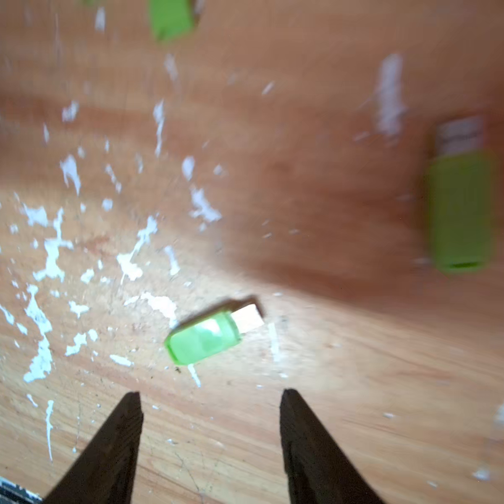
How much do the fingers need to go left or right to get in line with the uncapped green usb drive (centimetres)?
0.6 cm left, roughly.

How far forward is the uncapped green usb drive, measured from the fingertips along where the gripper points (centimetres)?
5.4 cm more.

